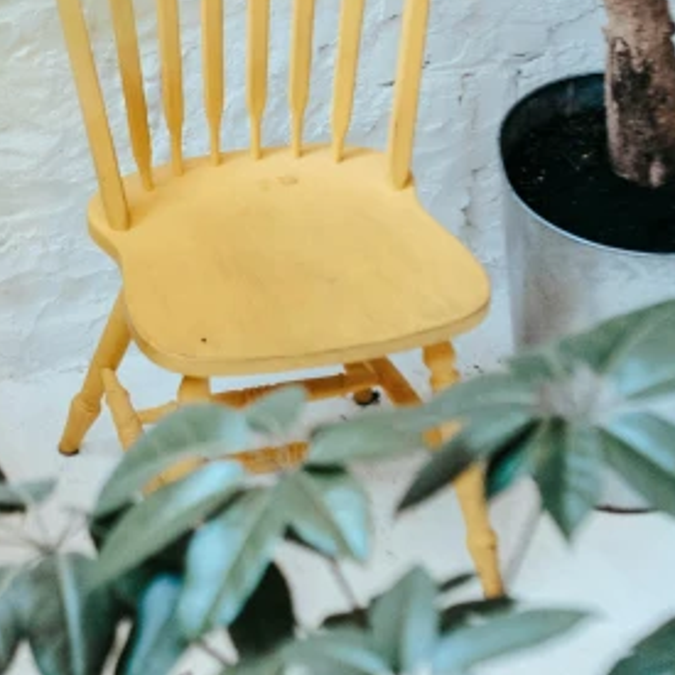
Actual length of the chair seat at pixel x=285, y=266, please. Approx. 0.42 m
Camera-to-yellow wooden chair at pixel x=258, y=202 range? Approx. 2.78 m
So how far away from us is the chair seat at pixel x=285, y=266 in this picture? Approx. 2.66 m
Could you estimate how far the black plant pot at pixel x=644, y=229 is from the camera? Approx. 2.80 m
